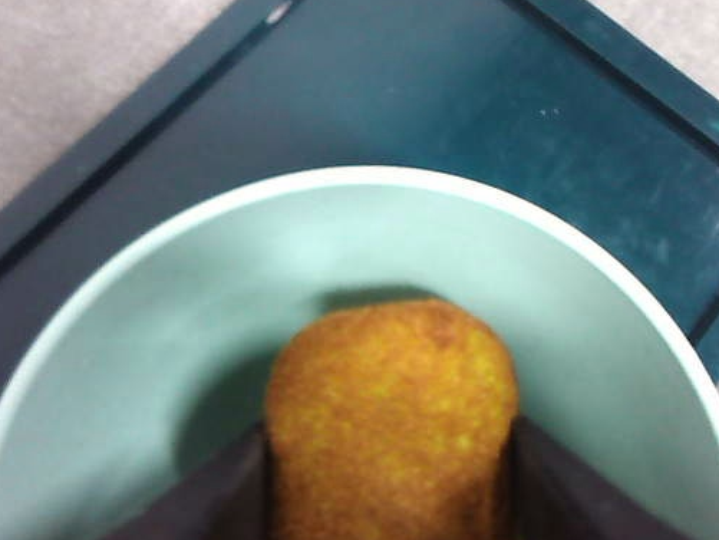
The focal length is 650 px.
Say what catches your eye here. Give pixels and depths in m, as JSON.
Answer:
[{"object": "yellow-brown fruit", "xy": [392, 455], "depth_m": 0.105}]

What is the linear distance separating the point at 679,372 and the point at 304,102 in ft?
0.395

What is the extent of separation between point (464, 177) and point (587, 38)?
0.184ft

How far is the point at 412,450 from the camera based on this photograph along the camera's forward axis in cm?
10.5

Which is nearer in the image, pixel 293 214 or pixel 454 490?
pixel 454 490

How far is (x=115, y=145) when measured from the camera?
0.581 feet

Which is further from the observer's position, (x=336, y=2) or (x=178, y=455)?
(x=336, y=2)

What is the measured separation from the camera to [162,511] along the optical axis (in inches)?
3.53

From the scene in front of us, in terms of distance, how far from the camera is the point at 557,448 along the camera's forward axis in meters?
0.104

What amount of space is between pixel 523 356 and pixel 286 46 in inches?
4.38

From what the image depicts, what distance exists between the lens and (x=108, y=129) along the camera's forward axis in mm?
179

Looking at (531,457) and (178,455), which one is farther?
(178,455)

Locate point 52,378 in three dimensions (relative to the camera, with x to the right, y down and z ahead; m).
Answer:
(-0.051, 0.018, 0.111)

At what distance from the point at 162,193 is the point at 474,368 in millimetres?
102

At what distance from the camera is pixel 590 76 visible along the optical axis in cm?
18.6

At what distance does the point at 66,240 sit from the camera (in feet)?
0.559

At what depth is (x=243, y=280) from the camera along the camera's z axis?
0.136 metres

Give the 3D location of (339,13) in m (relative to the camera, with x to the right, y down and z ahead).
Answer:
(-0.006, -0.074, 0.191)
